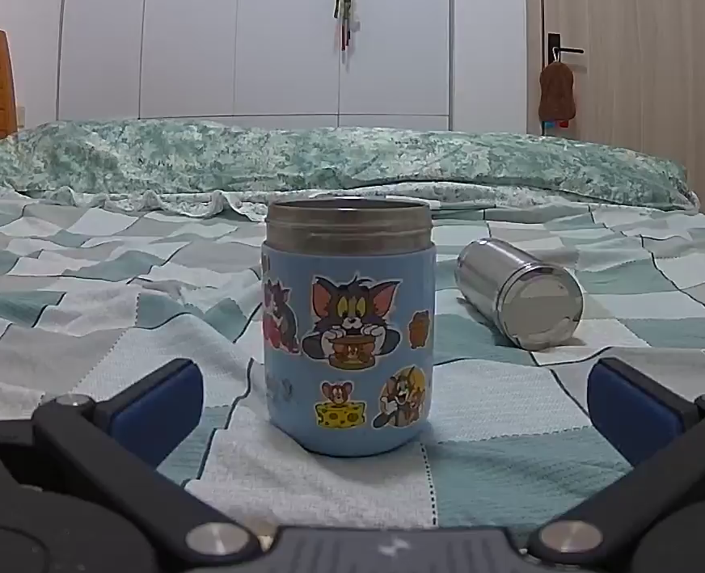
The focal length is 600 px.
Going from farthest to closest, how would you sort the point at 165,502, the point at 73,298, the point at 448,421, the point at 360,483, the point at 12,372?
the point at 73,298, the point at 12,372, the point at 448,421, the point at 360,483, the point at 165,502

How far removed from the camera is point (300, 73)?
2277 millimetres

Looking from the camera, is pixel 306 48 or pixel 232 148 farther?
pixel 306 48

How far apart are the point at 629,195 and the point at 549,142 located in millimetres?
212

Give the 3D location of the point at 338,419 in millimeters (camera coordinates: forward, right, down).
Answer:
(264, -7, 59)

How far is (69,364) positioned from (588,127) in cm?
226.2

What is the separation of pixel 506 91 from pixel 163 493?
92.95 inches

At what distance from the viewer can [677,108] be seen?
214.7 cm

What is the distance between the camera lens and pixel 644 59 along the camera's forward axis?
2119 mm

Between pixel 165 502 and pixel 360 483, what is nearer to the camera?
pixel 165 502

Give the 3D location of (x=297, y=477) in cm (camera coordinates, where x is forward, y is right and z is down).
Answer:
(23.9, -2.3, 7.8)

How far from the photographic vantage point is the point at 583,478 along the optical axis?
0.766ft

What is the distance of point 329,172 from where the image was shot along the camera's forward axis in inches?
45.85

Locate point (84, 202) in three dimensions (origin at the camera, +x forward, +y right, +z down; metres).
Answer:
(1.080, -0.519, -0.150)

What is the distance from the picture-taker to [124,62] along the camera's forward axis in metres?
2.339

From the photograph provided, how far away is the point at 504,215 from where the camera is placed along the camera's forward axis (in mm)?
1056

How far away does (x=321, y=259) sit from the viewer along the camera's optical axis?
0.834ft

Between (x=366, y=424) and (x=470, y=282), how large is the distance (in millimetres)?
233

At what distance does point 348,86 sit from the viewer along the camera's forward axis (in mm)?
2271

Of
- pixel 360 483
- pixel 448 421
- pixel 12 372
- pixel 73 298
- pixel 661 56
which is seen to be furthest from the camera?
pixel 661 56

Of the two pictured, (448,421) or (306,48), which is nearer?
(448,421)

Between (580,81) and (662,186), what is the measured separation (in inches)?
47.53

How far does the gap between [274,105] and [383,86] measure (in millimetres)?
441
